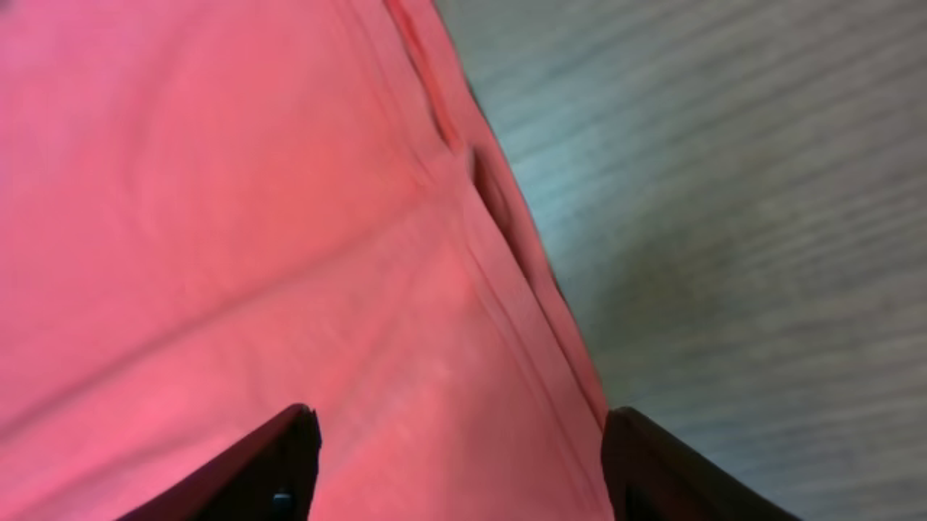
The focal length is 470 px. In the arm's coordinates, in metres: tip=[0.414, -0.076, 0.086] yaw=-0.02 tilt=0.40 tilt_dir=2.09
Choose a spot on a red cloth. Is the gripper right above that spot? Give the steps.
Red cloth: pixel (271, 253)
Where the gripper would land: (510, 325)
Gap right in the image ≈ -0.108 m
Gap up in the image ≈ 0.026 m
Image right, in the arm's axes = (cos(yaw), sin(yaw)) = (cos(-0.02), sin(-0.02)) = (1.000, -0.020)
Image up, in the arm's axes = (-sin(yaw), cos(yaw)) = (0.020, 1.000)
Move = gap right · image right + gap up · image up = -0.108 · (1.000, -0.020) + 0.026 · (0.020, 1.000) = (-0.107, 0.028) m
New position = tip + move = (0.414, -0.076) + (-0.107, 0.028) = (0.307, -0.048) m
Distance to move = √((-0.107)² + 0.028²) = 0.111 m
Lined up (within 0.02 m)? 0.111 ≥ 0.02, so no
